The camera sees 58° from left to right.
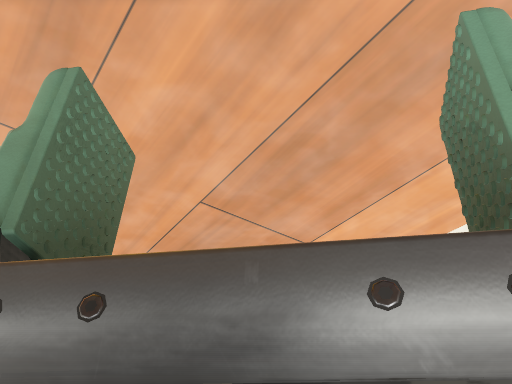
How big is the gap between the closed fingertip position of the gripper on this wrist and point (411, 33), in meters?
0.164

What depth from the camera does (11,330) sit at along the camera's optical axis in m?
0.070

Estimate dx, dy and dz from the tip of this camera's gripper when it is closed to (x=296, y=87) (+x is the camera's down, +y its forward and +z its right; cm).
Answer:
(-3.9, 16.2, 2.2)

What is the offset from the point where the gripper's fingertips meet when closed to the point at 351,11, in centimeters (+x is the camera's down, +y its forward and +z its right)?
(-7.0, 11.8, 4.8)

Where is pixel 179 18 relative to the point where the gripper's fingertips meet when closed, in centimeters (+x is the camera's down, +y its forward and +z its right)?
(-6.9, 12.5, -4.6)

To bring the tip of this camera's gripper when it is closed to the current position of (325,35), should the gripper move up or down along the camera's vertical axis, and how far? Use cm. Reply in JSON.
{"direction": "up", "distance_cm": 6.2}

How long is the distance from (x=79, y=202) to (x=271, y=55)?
185 mm

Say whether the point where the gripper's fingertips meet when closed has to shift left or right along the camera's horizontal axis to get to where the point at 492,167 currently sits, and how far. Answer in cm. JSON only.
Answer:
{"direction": "right", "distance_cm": 4.4}

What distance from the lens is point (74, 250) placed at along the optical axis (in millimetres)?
111

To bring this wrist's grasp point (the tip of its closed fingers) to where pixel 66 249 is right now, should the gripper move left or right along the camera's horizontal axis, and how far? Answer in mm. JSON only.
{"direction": "left", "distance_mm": 48}

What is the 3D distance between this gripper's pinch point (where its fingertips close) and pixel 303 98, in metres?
0.175

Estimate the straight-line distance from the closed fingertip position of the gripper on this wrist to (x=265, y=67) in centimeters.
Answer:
15.8

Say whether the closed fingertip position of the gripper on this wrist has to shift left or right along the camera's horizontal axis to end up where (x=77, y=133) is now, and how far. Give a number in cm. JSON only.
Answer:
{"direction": "left", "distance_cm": 4.9}

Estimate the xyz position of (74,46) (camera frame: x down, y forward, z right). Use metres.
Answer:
(-0.086, 0.271, -0.108)

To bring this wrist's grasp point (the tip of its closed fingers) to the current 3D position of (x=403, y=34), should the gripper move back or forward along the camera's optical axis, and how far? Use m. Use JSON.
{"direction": "forward", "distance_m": 0.128}

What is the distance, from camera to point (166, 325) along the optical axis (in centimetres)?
6.5

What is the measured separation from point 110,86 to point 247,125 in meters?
0.094

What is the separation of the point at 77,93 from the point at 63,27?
17.0 centimetres

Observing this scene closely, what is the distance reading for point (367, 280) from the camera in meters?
0.064

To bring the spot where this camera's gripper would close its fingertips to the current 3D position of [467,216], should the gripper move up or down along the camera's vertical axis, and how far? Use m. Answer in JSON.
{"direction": "down", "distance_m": 0.033}
